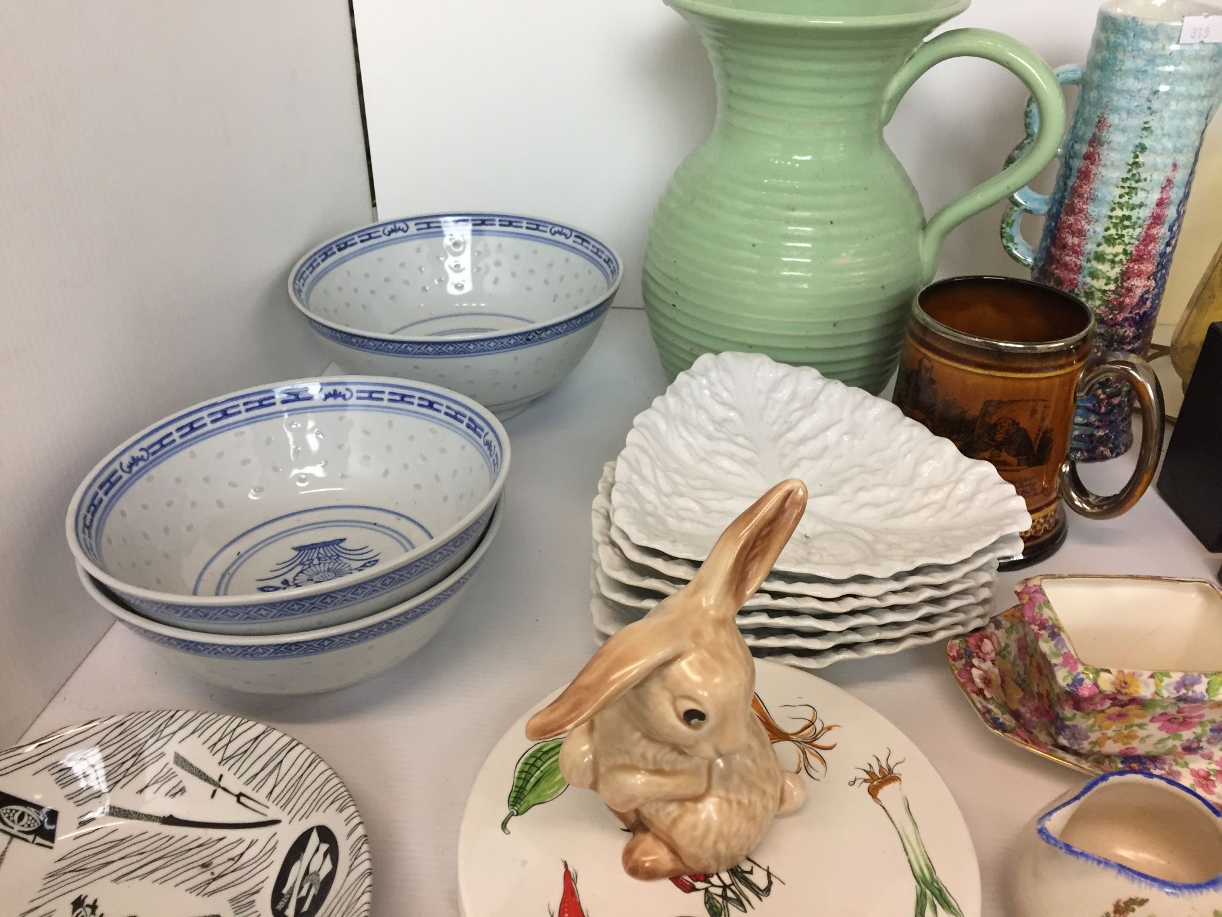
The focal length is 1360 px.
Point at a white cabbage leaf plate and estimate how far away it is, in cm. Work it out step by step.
Location: (816, 445)
Edge pixels: (629, 442), (1029, 515)
Size in pixels = √((1029 - 629)² + (515 - 442)²) = 407 px
Actual size ≈ 20.3 cm
Depth = focal length · actual size / size in pixels = 1360 · 20.3 / 407 = 67.8 cm
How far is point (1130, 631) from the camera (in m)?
0.619
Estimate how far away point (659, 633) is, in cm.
46.6
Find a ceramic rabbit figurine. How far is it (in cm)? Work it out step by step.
Location: (685, 712)
Edge pixels: (641, 877), (772, 488)
Size in pixels = √((772 - 641)² + (877 - 488)²) = 410 px
Actual size ≈ 14.6 cm
Depth = focal length · actual size / size in pixels = 1360 · 14.6 / 410 = 48.4 cm
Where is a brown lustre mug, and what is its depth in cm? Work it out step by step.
Location: (1019, 394)
Edge pixels: (932, 286), (1119, 514)
Size in pixels = √((1119 - 932)² + (514 - 286)²) = 295 px
Actual size ≈ 14.7 cm
Depth = focal length · actual size / size in pixels = 1360 · 14.7 / 295 = 67.8 cm
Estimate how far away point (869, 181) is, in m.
0.729
